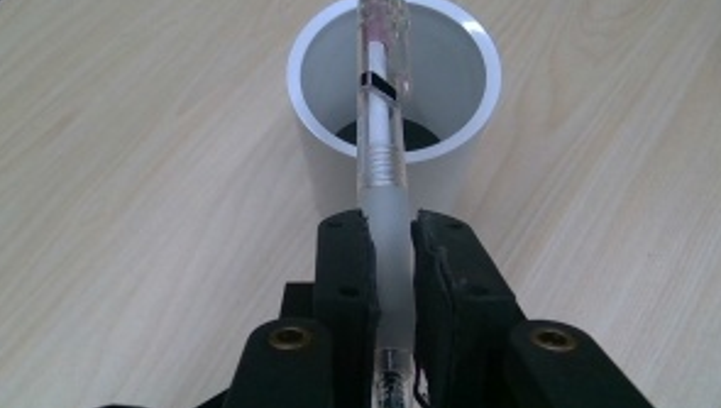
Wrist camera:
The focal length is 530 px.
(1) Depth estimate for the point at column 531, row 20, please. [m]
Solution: 0.349 meters
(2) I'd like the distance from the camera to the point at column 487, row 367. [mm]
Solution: 79 millimeters
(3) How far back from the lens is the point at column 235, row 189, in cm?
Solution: 29.9 centimeters
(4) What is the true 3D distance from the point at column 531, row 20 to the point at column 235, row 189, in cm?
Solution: 21.7 centimeters
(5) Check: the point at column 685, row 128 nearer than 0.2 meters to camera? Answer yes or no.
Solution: No
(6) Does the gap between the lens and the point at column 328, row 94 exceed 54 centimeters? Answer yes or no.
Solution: No
